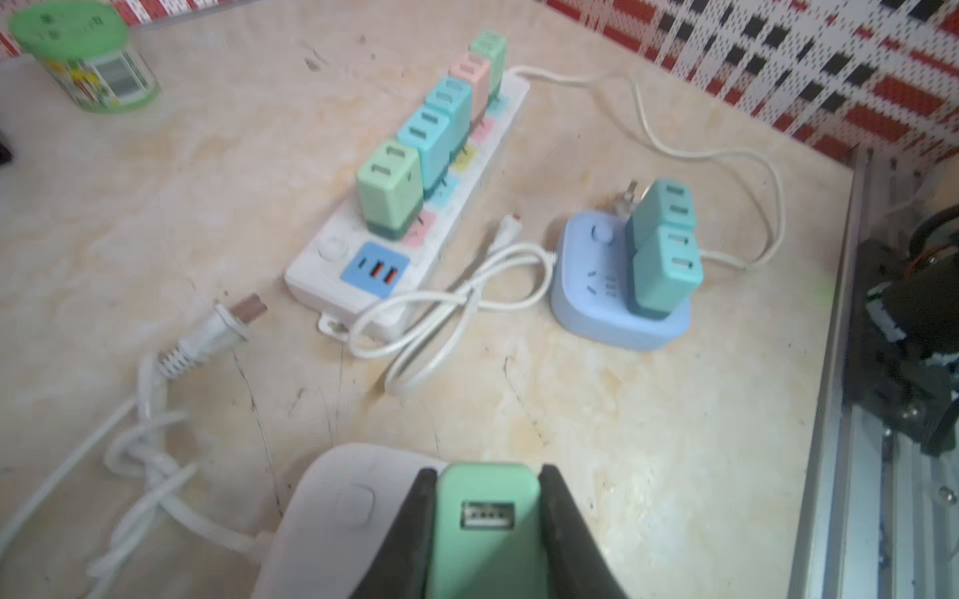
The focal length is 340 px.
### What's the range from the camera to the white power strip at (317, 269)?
About 21.4 cm

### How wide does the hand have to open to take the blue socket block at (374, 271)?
About 3.3 cm

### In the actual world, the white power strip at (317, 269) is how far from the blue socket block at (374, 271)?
About 3.5 cm

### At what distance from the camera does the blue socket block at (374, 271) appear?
About 22.1 cm

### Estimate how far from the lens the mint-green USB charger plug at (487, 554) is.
About 7.2 cm

